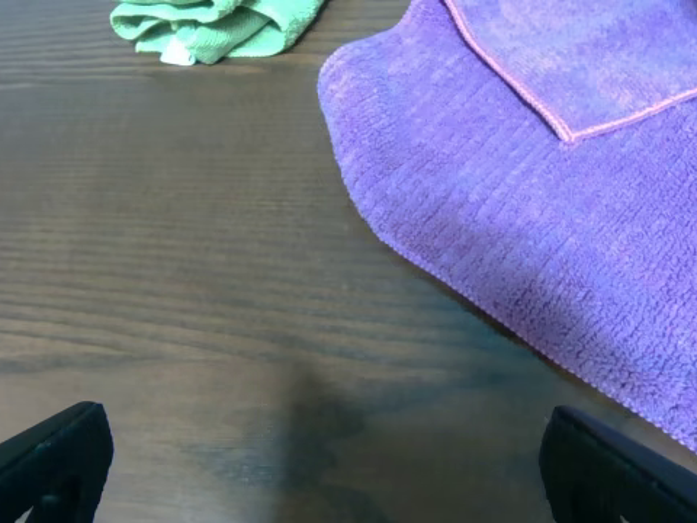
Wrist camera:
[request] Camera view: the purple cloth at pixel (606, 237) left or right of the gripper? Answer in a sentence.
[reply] From the hand's current position, the purple cloth at pixel (606, 237) is to the right.
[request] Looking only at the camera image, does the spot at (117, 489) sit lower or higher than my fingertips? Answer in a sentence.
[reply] In the camera image, the spot at (117, 489) appears lower than the fingertips.
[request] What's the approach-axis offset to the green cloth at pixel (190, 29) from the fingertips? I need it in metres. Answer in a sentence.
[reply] The along-axis distance from the fingertips to the green cloth at pixel (190, 29) works out to 0.248 metres.
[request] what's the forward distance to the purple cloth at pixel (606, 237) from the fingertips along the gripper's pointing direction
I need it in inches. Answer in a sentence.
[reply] In the gripper's forward direction, the gap from the tips to the purple cloth at pixel (606, 237) measures 4.4 inches.
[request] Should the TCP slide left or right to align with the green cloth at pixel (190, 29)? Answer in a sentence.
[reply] Relative to the end effector, the green cloth at pixel (190, 29) falls on the left.
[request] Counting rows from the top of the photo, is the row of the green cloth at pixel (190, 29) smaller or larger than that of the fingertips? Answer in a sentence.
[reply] The row number is smaller for the green cloth at pixel (190, 29).
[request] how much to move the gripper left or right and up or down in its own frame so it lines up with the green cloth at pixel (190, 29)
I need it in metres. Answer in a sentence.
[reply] In gripper coordinates, pointing the fingers straight at the green cloth at pixel (190, 29) calls for a shift of 0.079 metres left and 0.074 metres up.
